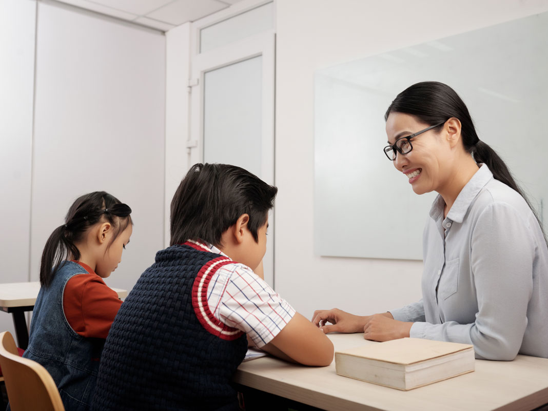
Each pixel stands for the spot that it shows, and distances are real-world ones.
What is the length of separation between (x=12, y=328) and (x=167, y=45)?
2.72m

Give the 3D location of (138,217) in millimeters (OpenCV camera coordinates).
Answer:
(-1169, 102, 4496)

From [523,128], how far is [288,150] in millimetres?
1602

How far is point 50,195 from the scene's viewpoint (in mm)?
3988

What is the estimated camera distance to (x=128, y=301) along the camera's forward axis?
1.12 meters

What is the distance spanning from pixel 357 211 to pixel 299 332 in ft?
7.29

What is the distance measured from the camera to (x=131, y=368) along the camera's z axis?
3.30ft

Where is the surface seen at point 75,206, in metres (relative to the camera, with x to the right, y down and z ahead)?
(-0.68, 0.00, 1.77)

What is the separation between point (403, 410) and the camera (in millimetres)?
796

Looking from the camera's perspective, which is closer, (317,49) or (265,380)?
(265,380)

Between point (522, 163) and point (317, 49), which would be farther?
point (317, 49)

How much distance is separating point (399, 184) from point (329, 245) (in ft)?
2.09

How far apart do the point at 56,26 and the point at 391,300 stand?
10.7ft

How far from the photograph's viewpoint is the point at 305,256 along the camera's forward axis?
3.55 metres

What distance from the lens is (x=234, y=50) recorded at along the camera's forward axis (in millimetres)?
4117

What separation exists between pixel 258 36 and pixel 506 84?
1.97 metres

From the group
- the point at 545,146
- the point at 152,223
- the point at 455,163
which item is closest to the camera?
the point at 455,163

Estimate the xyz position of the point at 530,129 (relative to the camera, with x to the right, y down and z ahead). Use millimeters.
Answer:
(1208, -357, 2474)

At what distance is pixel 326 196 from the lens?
3.39 m

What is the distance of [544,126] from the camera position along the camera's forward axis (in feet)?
7.96

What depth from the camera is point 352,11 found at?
3286mm

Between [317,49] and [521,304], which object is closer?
[521,304]

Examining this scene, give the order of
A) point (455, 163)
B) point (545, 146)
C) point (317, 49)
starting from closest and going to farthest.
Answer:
1. point (455, 163)
2. point (545, 146)
3. point (317, 49)
